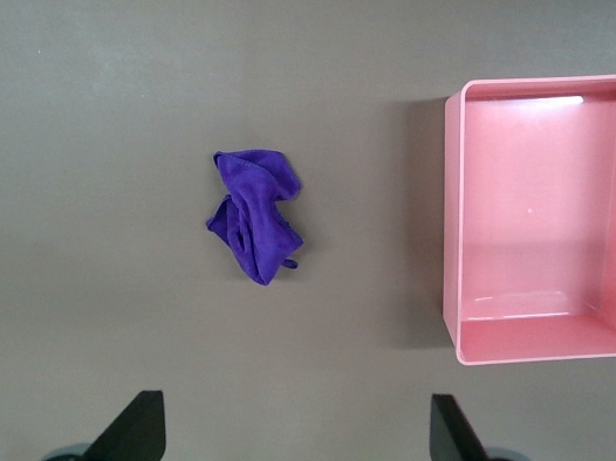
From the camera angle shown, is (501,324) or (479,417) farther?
(479,417)

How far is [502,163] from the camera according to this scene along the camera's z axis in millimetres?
567

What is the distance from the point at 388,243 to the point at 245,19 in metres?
0.328

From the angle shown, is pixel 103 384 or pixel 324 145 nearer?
pixel 324 145

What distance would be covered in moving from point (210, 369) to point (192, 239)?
19.0 cm

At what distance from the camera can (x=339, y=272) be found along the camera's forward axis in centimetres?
60.8

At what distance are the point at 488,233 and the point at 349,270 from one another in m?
0.191

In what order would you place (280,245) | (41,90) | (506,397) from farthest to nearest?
(506,397)
(41,90)
(280,245)

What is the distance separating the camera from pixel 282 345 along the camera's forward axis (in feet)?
2.082

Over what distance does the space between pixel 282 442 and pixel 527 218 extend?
0.474 metres

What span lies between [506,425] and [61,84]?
76.2cm

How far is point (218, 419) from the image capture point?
66.4 cm

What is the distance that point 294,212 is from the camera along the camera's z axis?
1.946 feet

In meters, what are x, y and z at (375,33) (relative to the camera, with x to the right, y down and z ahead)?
(0.081, -0.236, 0.541)

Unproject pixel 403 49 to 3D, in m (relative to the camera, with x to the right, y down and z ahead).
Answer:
(0.116, -0.218, 0.544)

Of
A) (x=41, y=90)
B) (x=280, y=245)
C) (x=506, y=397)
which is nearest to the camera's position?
(x=280, y=245)

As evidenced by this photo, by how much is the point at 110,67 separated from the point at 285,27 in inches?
8.52

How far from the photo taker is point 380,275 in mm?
607

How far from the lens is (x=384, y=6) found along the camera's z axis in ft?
1.752

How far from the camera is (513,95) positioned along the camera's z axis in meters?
0.546

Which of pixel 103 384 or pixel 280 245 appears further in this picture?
pixel 103 384

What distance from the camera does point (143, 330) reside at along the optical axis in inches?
25.03

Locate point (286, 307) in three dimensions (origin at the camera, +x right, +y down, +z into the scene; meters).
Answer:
(-0.029, 0.105, 0.622)
